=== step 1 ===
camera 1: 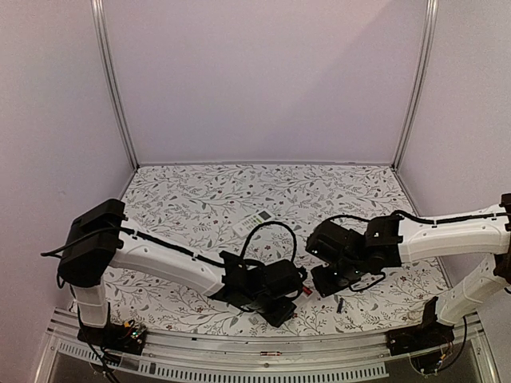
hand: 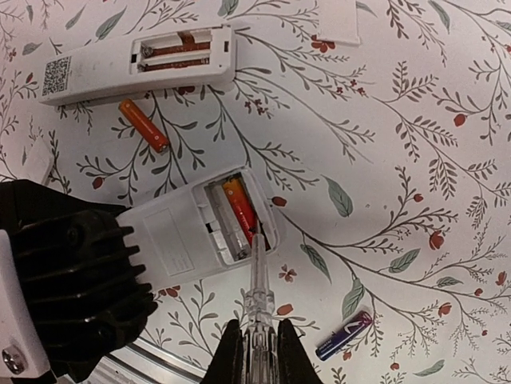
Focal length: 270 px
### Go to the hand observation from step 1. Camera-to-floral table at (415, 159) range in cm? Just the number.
15

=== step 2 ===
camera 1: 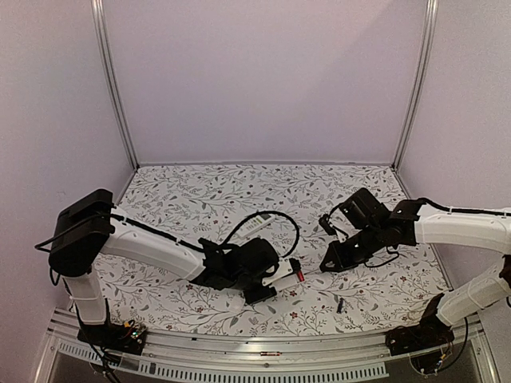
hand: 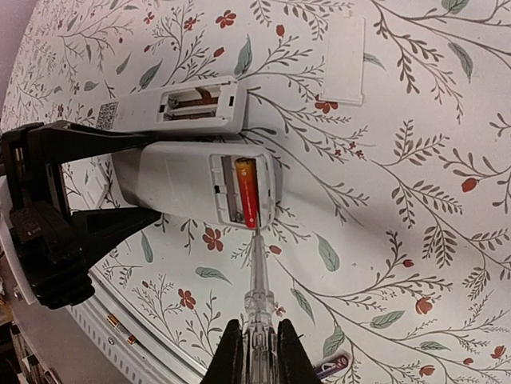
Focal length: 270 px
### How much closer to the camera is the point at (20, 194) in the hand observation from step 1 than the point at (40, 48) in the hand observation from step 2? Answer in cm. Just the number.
23

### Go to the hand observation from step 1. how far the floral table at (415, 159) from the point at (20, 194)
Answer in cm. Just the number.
21

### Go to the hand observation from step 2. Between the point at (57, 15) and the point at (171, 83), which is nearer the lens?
point at (171, 83)

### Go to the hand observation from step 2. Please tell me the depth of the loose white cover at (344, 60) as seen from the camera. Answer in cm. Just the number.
15

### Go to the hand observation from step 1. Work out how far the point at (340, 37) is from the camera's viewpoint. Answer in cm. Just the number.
14

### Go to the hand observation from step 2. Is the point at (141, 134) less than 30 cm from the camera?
Yes

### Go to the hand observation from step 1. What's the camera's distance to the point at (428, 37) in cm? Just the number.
14

